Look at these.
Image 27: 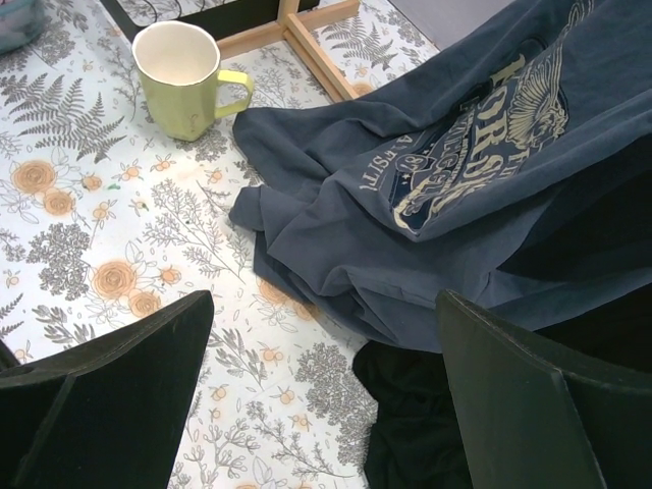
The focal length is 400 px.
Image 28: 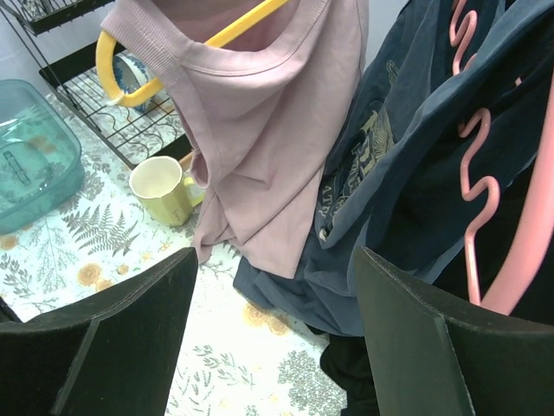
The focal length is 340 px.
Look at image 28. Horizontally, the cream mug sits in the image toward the left.
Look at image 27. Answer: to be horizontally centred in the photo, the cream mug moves right.
